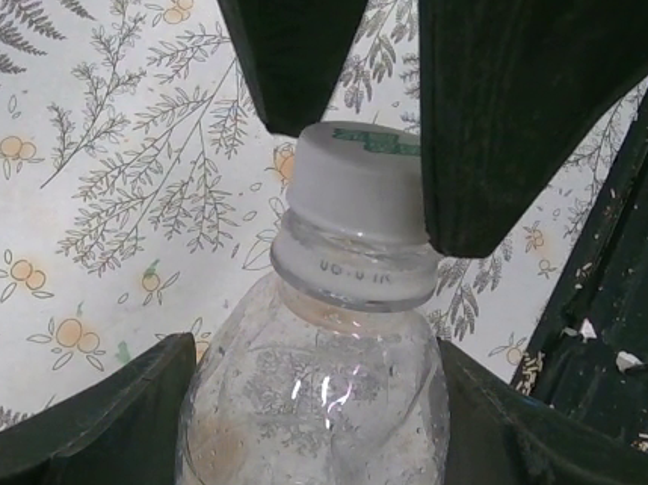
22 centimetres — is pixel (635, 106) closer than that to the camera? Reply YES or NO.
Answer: NO
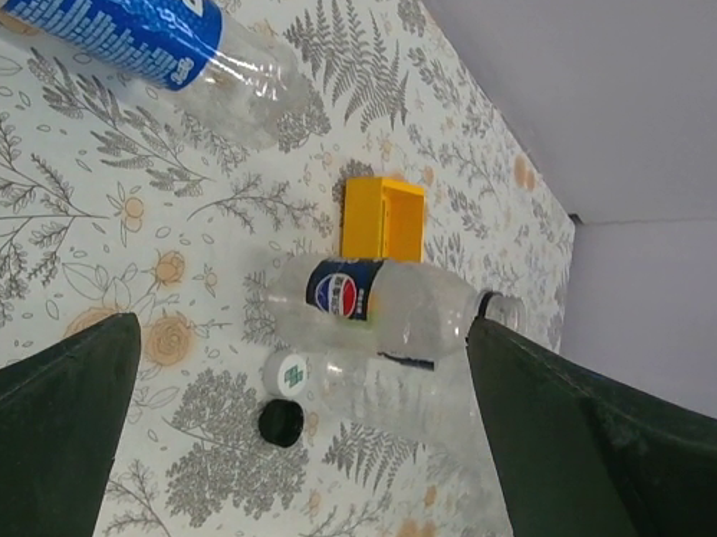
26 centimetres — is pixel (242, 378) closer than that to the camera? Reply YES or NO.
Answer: NO
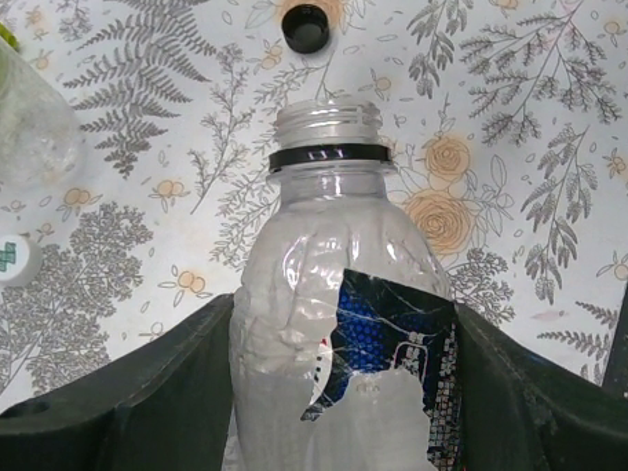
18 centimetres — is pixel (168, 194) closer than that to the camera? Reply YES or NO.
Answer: NO
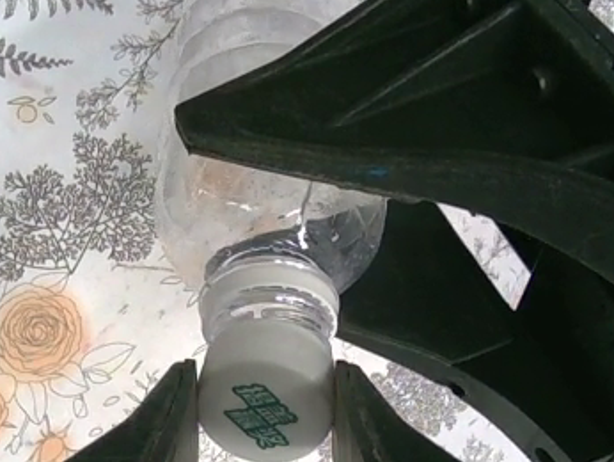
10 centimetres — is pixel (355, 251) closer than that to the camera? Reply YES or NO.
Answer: NO
